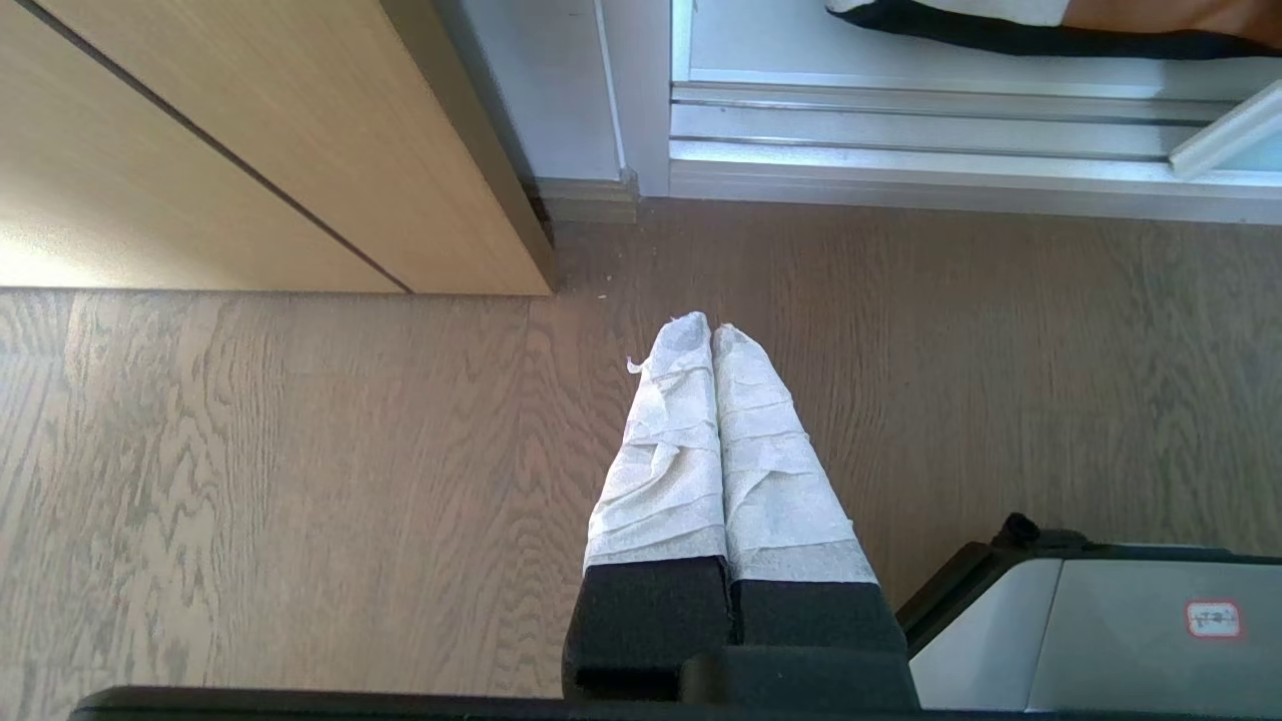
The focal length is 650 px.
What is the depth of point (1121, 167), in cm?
67.3
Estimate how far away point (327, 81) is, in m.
0.339
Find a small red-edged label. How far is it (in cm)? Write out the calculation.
Location: (1213, 617)
Endpoints: (1186, 619), (1240, 619)
Apparent span = 1240 - 1186 = 54 px
Physical span ≈ 3.4 cm
Depth = focal length · physical span / apparent span = 650 · 3.4 / 54 = 40.9 cm
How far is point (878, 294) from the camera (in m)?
0.732
